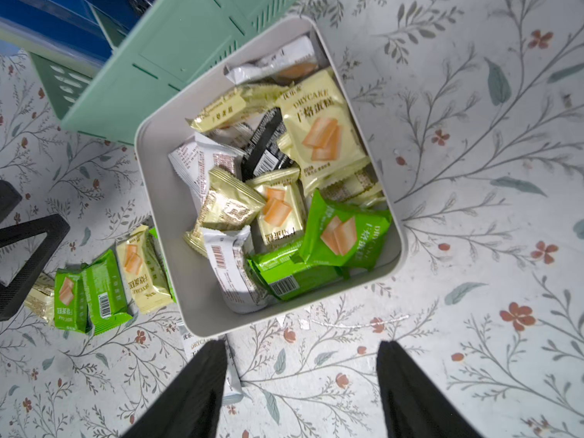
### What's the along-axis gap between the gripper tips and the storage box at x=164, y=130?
Roughly 19.0 cm

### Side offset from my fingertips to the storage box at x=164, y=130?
Left: 13.6 cm

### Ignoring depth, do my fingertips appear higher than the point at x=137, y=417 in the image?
Yes

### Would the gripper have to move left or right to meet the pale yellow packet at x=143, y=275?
Left

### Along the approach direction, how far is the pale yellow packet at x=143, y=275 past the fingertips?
Roughly 15.8 cm

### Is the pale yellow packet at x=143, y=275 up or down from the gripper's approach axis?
Down

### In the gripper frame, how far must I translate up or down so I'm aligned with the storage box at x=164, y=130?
Up: 3.6 cm

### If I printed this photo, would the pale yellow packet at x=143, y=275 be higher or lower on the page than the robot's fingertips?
Higher

